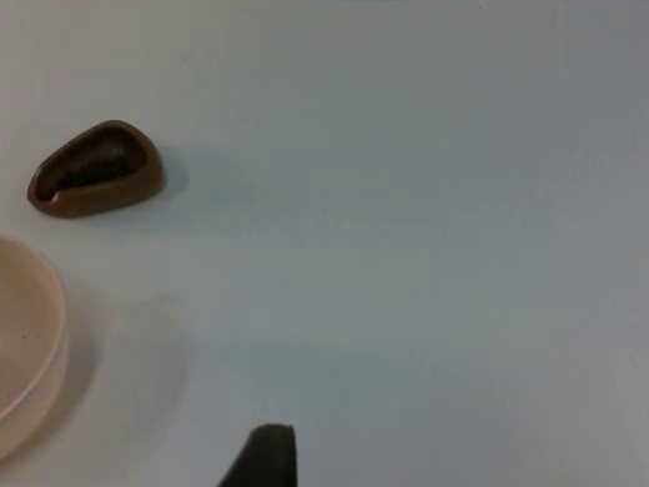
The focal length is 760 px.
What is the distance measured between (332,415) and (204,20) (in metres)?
0.43

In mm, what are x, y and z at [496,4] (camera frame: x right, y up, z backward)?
(157, 218, -708)

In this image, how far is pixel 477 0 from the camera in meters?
0.71

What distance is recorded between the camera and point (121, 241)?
527 millimetres

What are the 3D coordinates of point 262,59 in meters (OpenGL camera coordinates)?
(-0.053, 0.159, -0.665)

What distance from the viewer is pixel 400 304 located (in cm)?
48.0

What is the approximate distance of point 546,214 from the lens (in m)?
0.53

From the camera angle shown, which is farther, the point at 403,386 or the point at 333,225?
the point at 333,225

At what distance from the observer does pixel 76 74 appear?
2.169 ft

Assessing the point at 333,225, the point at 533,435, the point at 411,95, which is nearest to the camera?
the point at 533,435

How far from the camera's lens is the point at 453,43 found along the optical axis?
26.41 inches

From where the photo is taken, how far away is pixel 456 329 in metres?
0.47

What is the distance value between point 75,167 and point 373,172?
0.697ft

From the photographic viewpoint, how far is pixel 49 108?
0.63 meters

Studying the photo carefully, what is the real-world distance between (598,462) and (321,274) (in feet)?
0.66

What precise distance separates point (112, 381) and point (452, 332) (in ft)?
0.68

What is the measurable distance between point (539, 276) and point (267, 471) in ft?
1.37

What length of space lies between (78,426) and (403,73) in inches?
15.19

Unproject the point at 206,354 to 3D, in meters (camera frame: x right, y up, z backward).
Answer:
(-0.072, -0.067, -0.461)

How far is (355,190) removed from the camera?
0.55 m

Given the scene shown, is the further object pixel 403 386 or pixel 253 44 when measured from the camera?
pixel 253 44

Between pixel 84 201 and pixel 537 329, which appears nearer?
pixel 537 329

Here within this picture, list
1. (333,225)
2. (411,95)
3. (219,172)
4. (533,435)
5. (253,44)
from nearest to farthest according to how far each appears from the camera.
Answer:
(533,435), (333,225), (219,172), (411,95), (253,44)
